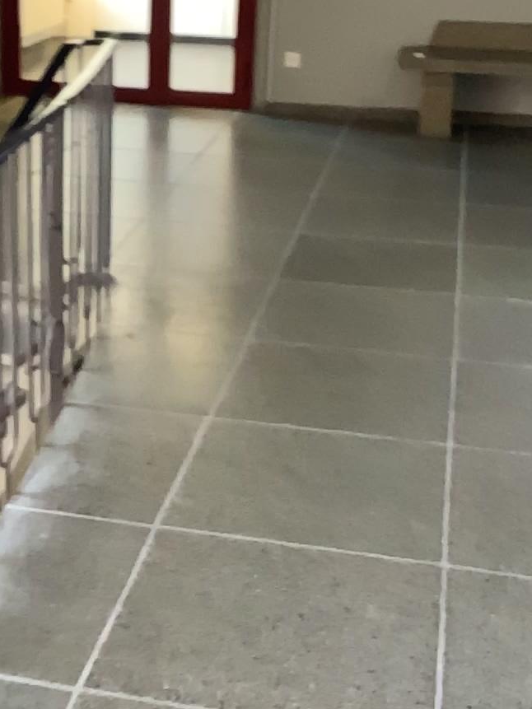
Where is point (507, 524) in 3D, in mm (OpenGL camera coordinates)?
(590, -414, -3356)

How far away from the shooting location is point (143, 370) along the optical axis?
420 cm

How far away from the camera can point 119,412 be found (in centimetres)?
387

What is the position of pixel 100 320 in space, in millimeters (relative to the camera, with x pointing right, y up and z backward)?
(-581, 119, -4631)

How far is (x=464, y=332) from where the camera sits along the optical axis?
15.2 feet

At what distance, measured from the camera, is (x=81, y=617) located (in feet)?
9.39

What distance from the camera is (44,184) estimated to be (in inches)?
156

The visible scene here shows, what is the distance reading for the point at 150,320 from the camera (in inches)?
183

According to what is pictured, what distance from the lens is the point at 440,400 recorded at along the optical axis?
4.06 metres

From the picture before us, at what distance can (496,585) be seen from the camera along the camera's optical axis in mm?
3077

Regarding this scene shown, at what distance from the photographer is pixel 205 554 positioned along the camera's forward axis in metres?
3.14
